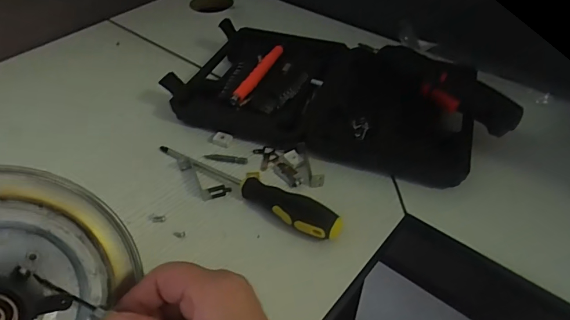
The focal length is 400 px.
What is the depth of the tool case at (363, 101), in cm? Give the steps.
Edges: (161, 81), (522, 115)
Actual size ≈ 44.4 cm
Size in the image = sqrt((522 - 161)^2 + (115 - 81)^2) = 363 px
Depth = focal length * actual size / size in the image = 400 * 44.4 / 363 = 48.9 cm
